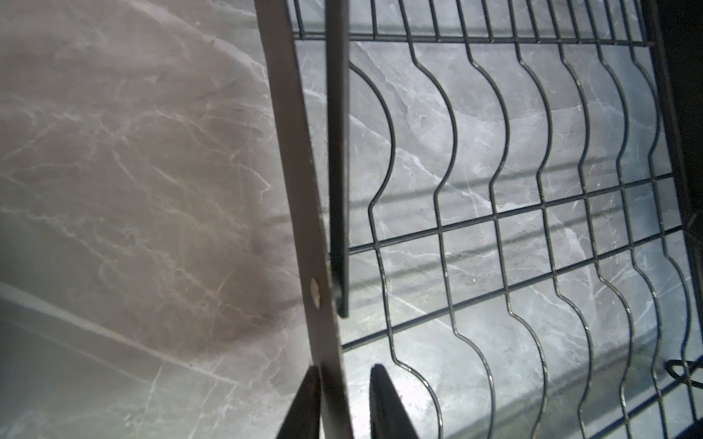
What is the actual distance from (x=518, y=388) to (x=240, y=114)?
0.714 ft

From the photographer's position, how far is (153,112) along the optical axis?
0.120 metres

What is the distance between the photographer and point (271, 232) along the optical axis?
13.2 cm

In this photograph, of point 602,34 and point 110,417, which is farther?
point 602,34

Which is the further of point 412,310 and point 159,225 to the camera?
point 412,310

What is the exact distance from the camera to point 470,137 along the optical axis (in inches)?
6.68

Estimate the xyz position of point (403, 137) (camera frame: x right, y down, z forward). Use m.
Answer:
(0.029, -0.043, 0.156)

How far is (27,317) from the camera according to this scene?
101 mm

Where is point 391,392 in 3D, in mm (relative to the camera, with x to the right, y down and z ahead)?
(11, 46, 78)

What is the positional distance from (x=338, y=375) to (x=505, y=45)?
20.9cm

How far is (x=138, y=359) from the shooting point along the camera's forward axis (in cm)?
11.1

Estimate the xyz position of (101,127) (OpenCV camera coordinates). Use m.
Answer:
(-0.104, -0.036, 0.113)

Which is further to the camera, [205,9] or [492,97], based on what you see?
[492,97]

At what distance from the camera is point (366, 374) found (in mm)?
142

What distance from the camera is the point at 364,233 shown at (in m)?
0.146

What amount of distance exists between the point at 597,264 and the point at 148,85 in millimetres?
290

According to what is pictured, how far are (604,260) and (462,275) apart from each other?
0.124m

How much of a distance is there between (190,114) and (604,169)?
0.273 metres

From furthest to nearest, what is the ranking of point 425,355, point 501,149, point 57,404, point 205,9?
point 501,149
point 425,355
point 205,9
point 57,404

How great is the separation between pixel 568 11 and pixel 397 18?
0.484ft

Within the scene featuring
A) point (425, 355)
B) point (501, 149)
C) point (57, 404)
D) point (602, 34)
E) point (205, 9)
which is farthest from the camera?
point (602, 34)

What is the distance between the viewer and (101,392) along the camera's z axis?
107 mm

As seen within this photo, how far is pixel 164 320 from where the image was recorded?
115 millimetres
